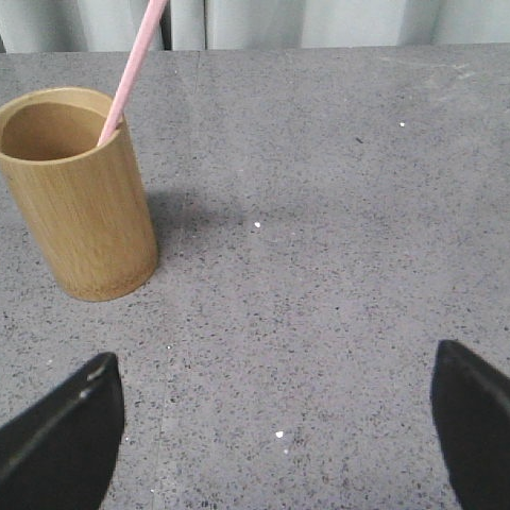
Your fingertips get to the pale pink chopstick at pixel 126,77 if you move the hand 0.08 m left, 0.05 m up and 0.20 m forward.
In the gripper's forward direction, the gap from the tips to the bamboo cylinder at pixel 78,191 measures 0.20 m.
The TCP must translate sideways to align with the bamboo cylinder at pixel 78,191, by 0.12 m left.
